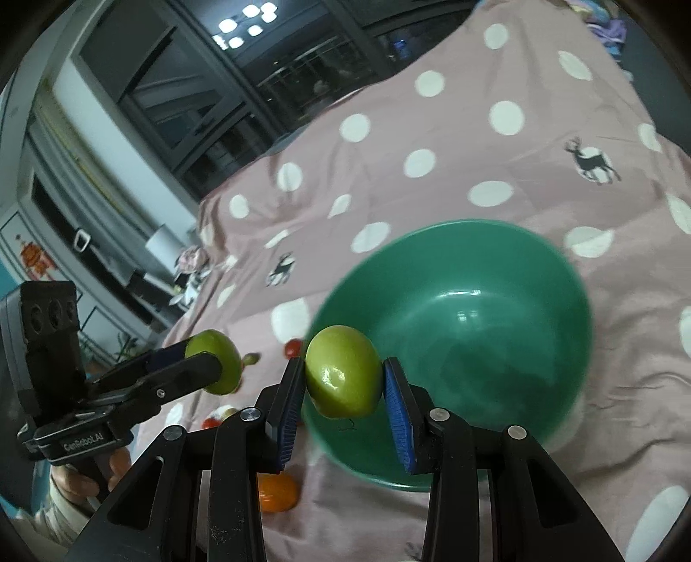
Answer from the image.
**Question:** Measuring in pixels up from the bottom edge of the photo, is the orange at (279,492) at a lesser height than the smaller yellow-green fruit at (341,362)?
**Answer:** yes

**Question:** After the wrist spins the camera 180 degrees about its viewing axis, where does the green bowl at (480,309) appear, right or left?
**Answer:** left

